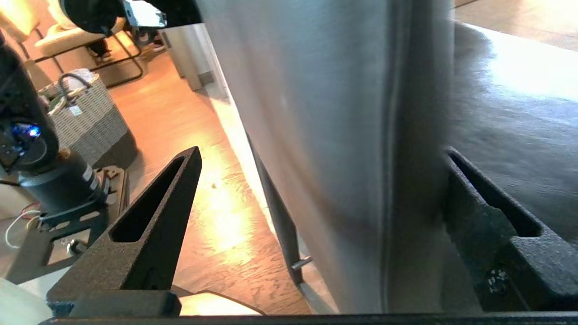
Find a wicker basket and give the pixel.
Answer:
[85, 117]

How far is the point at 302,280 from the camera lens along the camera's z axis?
0.780 m

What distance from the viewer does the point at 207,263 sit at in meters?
0.876

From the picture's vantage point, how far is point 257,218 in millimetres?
966

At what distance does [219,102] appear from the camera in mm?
1641

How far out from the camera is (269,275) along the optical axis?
0.809 meters

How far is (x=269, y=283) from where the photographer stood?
0.790 meters

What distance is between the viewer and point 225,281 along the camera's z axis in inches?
32.35
